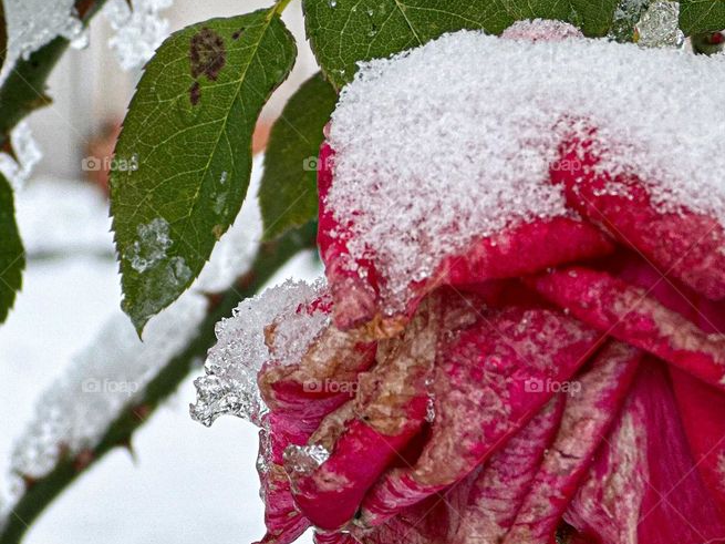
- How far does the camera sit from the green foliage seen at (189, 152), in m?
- 0.270 meters
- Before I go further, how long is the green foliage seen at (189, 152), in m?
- 0.042 meters
